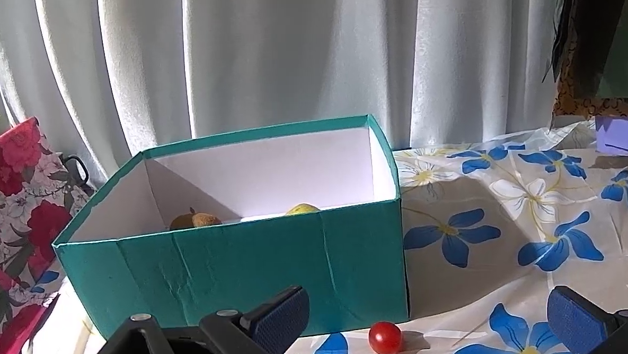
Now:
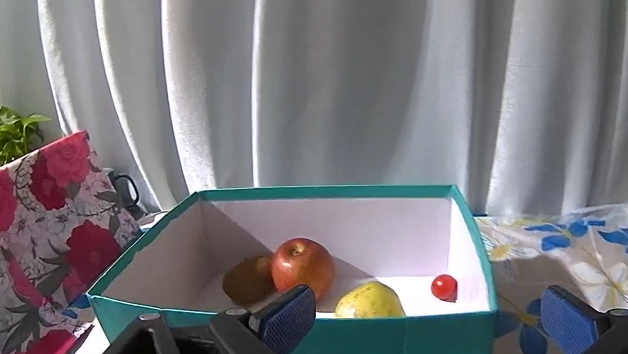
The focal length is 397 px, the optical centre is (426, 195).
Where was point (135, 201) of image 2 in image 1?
[85, 180]
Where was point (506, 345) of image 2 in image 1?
[430, 252]
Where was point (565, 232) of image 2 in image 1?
[485, 156]
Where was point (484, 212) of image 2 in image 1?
[408, 145]
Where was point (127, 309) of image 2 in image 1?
[90, 249]
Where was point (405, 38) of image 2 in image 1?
out of view
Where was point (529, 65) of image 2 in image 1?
[438, 5]
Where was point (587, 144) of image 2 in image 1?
[501, 74]
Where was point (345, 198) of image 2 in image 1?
[274, 138]
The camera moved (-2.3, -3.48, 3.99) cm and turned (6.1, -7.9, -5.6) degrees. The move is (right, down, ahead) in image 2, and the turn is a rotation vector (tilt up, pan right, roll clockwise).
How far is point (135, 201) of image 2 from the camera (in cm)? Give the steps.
Same point in image 1: (85, 180)
Lens distortion: too large to triangulate
Estimated depth ≈ 56.8 cm
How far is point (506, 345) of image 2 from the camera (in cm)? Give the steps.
Same point in image 1: (430, 252)
Lens distortion: too large to triangulate
Estimated depth ≈ 33.1 cm
